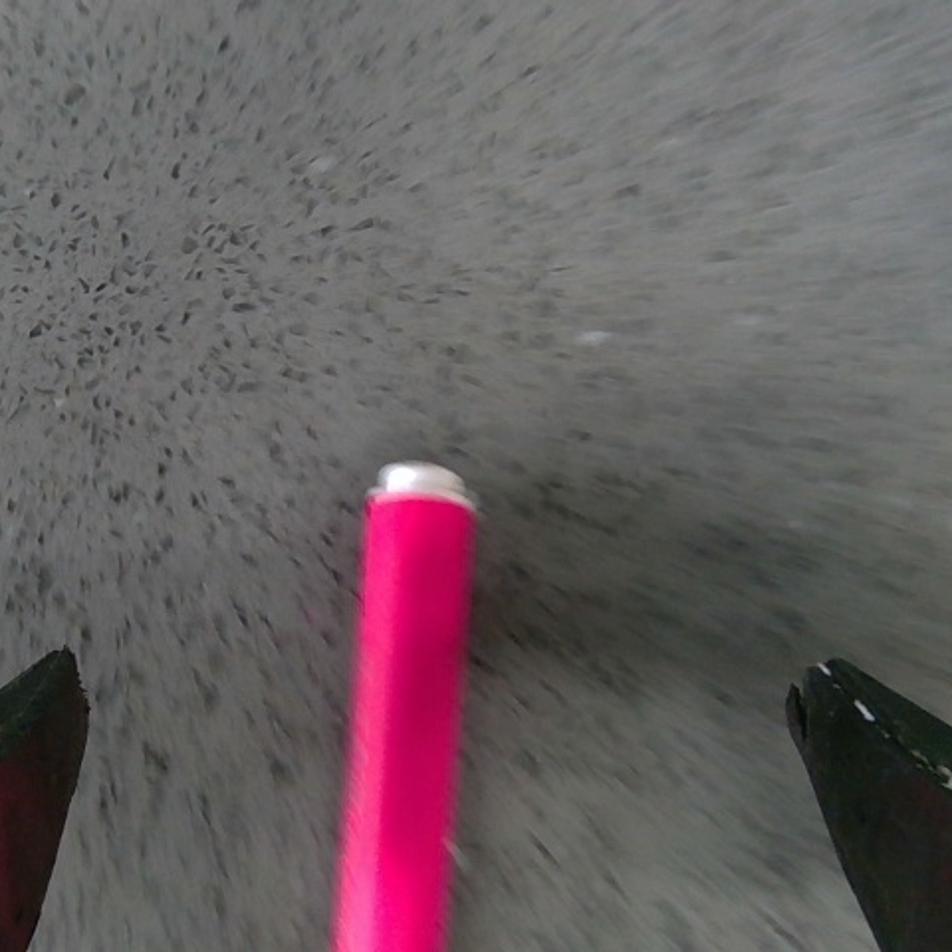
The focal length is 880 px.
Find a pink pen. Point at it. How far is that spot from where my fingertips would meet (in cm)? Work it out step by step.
Where the fingertips would meet: at (427, 674), depth: about 10.0 cm
Pink pen: at (401, 695), depth: about 12.8 cm
Forward = object depth - fingertip depth = 12.8 - 10.0 = 2.8 cm
Right of the fingertips: about -0.2 cm
Down from the fingertips: about 0.9 cm
Distance = sqrt(forward^2 + right^2 + down^2) = sqrt(2.8^2 + (-0.2)^2 + 0.9^2) = 2.9 cm
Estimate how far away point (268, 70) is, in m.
0.169
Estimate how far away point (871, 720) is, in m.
0.086
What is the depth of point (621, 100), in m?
0.153
